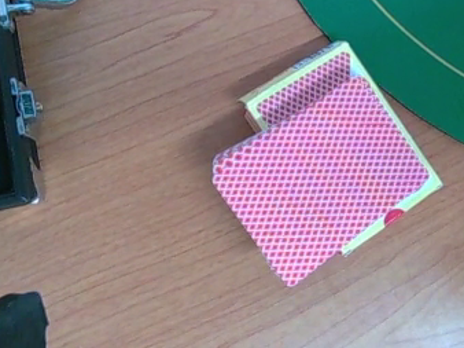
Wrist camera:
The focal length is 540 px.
1. Viewed in portrait after a clockwise quarter-turn, does the red-backed deck lie toward the top or bottom?
1) bottom
2) top
1
2. Suppose a half-photo thumbnail must include the red-backed deck. Which half, right or left, should it show?
1) right
2) left
1
